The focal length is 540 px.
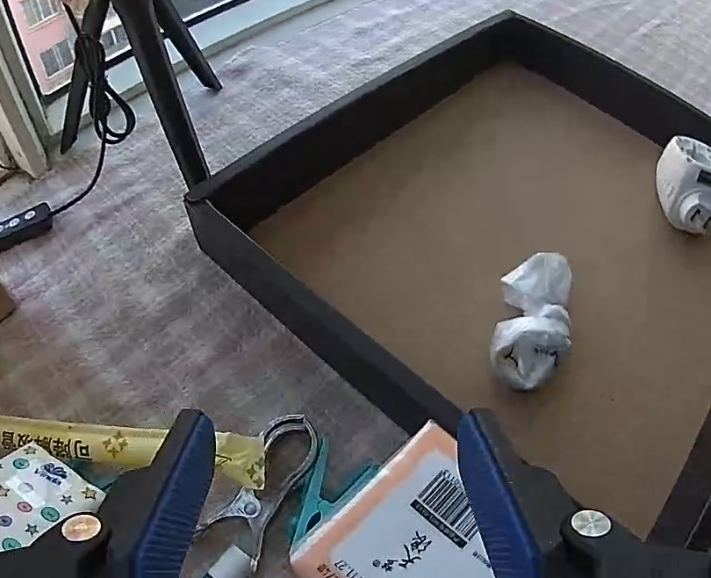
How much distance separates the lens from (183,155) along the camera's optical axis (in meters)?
0.318

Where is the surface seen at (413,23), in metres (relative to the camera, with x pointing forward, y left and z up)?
(0.505, -0.062, 0.272)

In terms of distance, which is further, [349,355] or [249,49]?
[249,49]

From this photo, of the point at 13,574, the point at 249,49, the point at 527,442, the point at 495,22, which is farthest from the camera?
the point at 249,49

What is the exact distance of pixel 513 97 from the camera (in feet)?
1.399

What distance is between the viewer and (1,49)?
29.8 centimetres

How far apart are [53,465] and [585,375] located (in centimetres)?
27.6

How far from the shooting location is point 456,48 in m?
0.394

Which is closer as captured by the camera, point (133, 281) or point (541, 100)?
point (133, 281)

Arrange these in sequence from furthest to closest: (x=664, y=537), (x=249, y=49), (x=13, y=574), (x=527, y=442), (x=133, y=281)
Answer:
1. (x=249, y=49)
2. (x=133, y=281)
3. (x=527, y=442)
4. (x=664, y=537)
5. (x=13, y=574)

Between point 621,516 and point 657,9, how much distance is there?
2.205 ft

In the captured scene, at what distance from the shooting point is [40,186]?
14.38 inches

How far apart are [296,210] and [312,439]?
163mm

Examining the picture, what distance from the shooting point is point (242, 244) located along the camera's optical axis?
0.272 metres

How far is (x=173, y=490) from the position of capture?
86 mm

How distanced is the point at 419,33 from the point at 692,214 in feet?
1.036

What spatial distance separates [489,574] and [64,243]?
12.76 inches

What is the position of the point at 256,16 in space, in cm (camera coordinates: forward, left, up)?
(48.2, 9.7, 27.2)

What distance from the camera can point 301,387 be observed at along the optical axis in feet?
0.908

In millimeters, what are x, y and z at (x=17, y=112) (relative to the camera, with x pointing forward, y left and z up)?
(322, 246, 128)

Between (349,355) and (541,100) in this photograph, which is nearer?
(349,355)

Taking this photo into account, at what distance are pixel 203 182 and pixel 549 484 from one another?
0.859 feet

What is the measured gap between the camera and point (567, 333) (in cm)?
26.0
